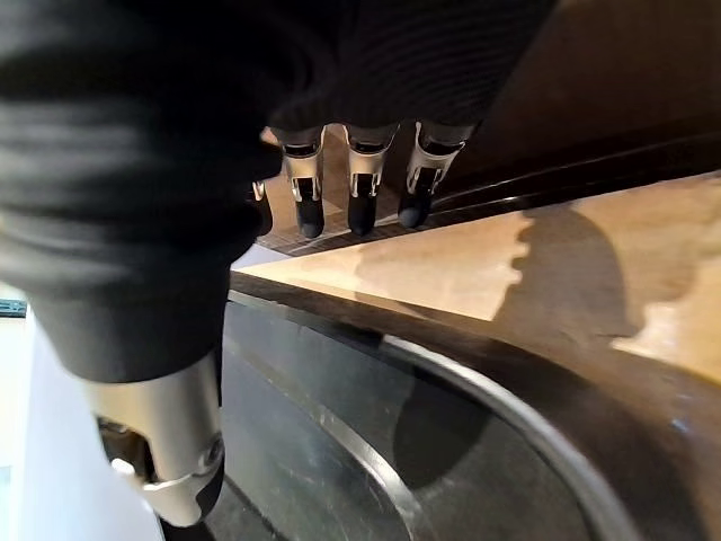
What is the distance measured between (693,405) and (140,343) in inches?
4.29

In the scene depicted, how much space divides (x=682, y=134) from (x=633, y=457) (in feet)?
0.26

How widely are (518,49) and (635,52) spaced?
0.03m

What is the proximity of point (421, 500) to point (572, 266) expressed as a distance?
7.9 cm

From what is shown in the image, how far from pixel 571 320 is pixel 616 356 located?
1.3 cm

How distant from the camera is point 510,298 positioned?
0.11m

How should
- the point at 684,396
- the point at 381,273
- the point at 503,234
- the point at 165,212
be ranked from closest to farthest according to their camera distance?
the point at 165,212 < the point at 684,396 < the point at 503,234 < the point at 381,273

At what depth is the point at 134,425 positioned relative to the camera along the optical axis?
0.213 ft

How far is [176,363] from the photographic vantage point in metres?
0.06

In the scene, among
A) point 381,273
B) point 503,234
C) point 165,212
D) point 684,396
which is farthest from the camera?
point 381,273

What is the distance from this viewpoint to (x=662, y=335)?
0.261 feet

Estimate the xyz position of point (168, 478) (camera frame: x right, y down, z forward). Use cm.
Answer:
(-3.6, 3.9, 7.3)

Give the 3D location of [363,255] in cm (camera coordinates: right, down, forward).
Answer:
(0.9, -1.5, 16.4)

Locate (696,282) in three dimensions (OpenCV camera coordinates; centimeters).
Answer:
(7.6, -0.1, 7.6)

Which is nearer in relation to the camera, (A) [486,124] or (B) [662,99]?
(B) [662,99]

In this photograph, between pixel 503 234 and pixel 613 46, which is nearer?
pixel 613 46

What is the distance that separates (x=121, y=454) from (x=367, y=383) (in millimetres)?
73

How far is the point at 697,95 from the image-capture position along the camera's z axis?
78 mm

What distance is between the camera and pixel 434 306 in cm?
12.8

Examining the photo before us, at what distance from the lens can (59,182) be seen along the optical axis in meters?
0.04

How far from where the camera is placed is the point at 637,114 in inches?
3.46

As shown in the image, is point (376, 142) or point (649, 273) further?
point (376, 142)

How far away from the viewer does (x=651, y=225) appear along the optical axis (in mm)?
83
